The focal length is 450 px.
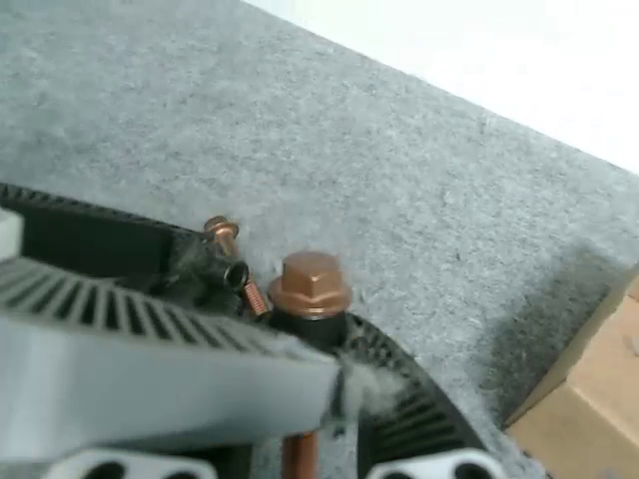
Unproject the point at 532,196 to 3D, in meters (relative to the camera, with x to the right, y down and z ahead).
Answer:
(0.154, -0.033, 0.345)

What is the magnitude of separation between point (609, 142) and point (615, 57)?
0.236ft

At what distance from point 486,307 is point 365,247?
3.04 inches

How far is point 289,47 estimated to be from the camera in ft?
1.468

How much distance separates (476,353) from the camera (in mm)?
234

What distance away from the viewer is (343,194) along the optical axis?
12.02 inches

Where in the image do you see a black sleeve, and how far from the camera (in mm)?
(321, 332), 106 mm

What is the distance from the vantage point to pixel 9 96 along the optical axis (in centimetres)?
31.5

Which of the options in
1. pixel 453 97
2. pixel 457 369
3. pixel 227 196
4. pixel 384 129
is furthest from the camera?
pixel 453 97

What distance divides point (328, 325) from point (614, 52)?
0.381m

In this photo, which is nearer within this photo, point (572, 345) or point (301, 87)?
point (572, 345)

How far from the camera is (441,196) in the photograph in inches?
12.79

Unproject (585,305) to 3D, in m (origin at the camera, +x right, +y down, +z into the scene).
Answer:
(0.154, 0.040, 0.273)

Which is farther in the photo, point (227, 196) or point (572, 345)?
point (227, 196)

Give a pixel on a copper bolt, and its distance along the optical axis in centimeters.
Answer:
[311,284], 10.3 centimeters

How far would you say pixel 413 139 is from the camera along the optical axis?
37.2cm

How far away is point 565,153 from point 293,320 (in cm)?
37.8

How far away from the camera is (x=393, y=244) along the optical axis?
279mm

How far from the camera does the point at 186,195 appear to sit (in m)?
0.277
